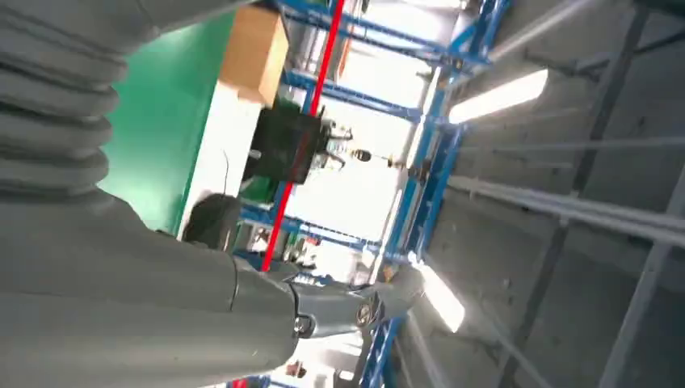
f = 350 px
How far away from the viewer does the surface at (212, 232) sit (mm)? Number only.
1063

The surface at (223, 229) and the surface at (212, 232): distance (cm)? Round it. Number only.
4

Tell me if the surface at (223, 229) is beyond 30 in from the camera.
yes

